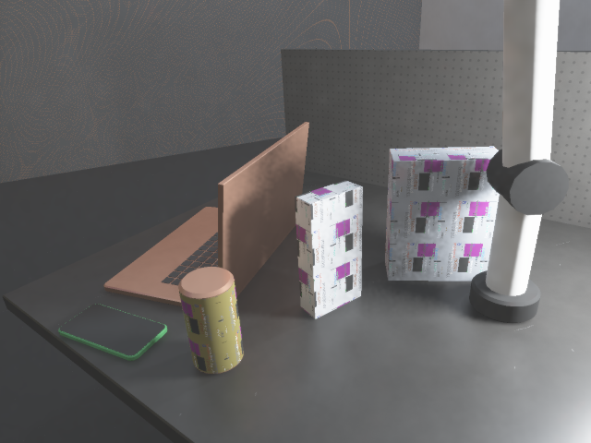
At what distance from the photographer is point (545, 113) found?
0.507 m

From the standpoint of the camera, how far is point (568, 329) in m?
0.597

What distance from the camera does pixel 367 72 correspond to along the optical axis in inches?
40.90

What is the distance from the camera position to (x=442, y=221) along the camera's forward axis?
26.40 inches

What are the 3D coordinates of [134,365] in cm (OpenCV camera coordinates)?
(-21.0, 18.8, 57.9)

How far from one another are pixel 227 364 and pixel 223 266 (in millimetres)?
136

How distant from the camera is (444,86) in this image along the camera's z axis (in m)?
0.943

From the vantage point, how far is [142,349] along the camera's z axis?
59.6 centimetres

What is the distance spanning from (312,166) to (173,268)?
590 mm

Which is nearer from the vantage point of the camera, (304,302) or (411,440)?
(411,440)

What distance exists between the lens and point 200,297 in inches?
19.85

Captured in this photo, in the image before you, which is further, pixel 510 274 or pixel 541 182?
pixel 510 274

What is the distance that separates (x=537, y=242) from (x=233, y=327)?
59.2 cm

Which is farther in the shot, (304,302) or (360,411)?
(304,302)

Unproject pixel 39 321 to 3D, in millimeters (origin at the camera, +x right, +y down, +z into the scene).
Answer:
(-389, 152, 675)

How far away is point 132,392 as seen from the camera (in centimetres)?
53.8

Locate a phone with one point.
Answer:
(114, 331)

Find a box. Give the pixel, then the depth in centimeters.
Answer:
(329, 246), 61.2 centimeters

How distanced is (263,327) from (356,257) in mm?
169

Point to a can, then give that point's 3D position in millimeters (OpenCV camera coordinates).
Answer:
(211, 319), at (-97, 115, 518)
